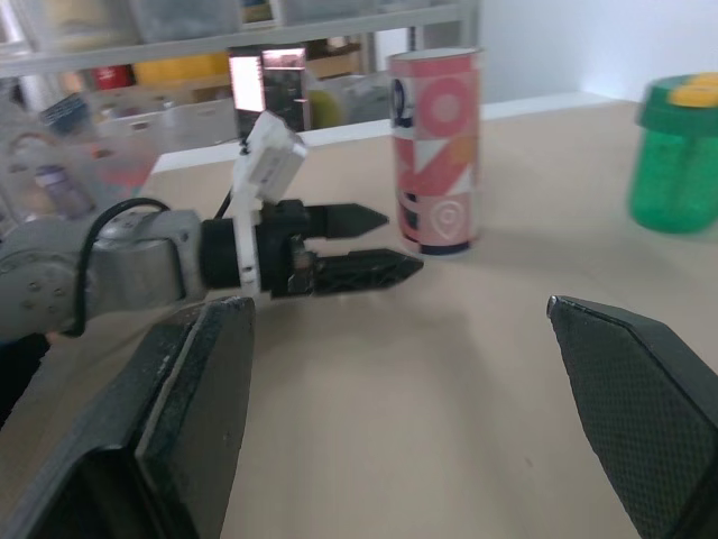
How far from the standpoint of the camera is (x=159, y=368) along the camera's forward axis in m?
0.06

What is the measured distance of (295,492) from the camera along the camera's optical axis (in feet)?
0.66

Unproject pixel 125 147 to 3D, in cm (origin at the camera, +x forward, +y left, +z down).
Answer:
(100.5, 54.8, -28.5)

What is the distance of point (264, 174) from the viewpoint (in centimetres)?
27.4

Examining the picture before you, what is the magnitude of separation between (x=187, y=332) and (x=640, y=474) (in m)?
0.08

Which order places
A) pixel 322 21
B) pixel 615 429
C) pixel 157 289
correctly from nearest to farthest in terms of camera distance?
pixel 615 429 < pixel 157 289 < pixel 322 21

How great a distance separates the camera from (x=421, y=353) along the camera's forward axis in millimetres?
269

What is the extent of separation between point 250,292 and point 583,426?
22.5cm

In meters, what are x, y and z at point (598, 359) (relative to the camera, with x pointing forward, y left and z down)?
(0.082, -0.044, 0.016)

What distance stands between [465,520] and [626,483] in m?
0.13

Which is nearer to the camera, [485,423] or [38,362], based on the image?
[485,423]

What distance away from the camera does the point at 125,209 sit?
0.27m

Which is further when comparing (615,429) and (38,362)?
(38,362)

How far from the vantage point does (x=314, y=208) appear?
0.33 meters

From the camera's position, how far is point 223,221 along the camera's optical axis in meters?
0.29

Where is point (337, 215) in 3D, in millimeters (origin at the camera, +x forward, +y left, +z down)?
(339, 20, -43)

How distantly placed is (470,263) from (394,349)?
115mm

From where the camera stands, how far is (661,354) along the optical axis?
0.07 meters

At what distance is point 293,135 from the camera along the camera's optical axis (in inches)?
11.07

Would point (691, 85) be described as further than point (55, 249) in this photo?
Yes

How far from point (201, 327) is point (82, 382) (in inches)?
10.08

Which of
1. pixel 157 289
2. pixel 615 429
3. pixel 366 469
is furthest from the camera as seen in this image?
pixel 157 289

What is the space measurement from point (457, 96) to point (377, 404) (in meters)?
0.21
